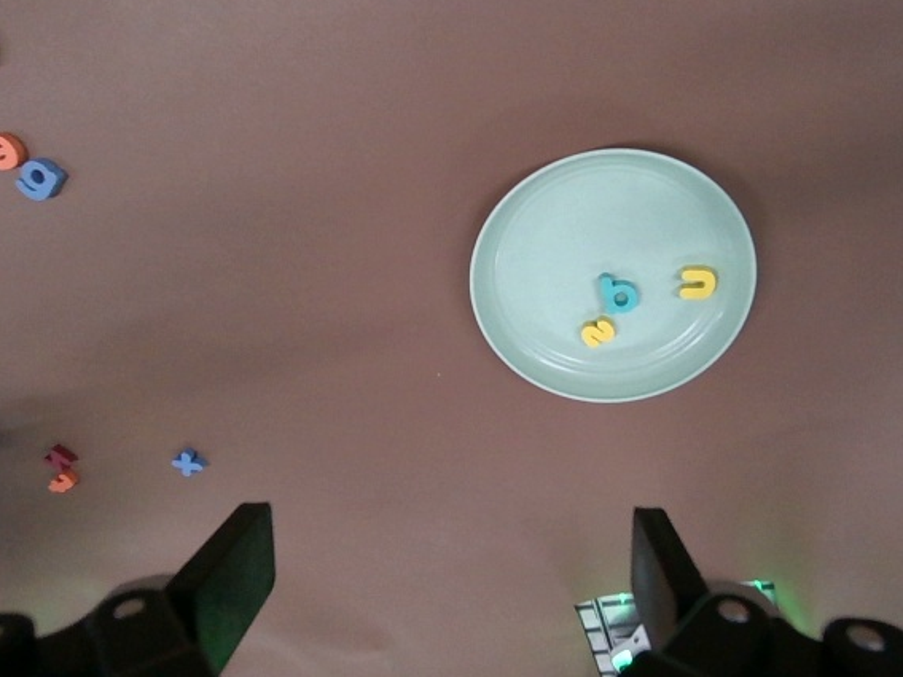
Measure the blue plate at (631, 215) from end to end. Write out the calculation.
Physical size ≈ 20.0 cm
Endpoints: (474, 303), (752, 248)
Size in pixels = √((752 − 474)² + (303 − 248)²) = 283 px
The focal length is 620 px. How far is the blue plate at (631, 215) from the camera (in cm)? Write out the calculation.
Distance = focal length × physical size / size in pixels = 620 × 20.0 / 283 = 43.8 cm
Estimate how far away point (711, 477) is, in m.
0.539
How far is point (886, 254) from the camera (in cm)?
42.8
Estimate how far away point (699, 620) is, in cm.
10.3
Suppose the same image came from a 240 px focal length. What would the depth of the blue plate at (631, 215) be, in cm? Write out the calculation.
Distance = focal length × physical size / size in pixels = 240 × 20.0 / 283 = 17.0 cm
